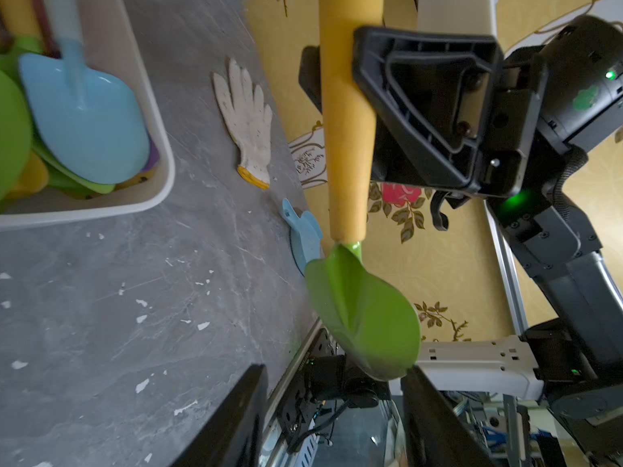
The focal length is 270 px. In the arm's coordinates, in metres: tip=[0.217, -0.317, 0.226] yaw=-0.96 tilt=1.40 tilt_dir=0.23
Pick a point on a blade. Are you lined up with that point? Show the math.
Blade: pixel (363, 315)
Going straight down, the gripper lands at: (12, 417)
Error right in the image ≈ 0.035 m
Error up in the image ≈ 0.034 m
Image right, in the arm's axes = (cos(yaw), sin(yaw)) = (cos(-0.96), sin(-0.96)) = (0.574, -0.819)
Image up, in the arm's axes = (-sin(yaw), cos(yaw)) = (0.819, 0.574)
Move = error right * image right + error up * image up = 0.035 * (0.574, -0.819) + 0.034 * (0.819, 0.574) = (0.048, -0.009) m
Goal = tip + move = (0.217, -0.317) + (0.048, -0.009) = (0.265, -0.326) m
Distance to move = sqrt(0.048^2 + (-0.009)^2) = 0.049 m
Lined up (within 0.02 m)? 0.049 >= 0.02, so no
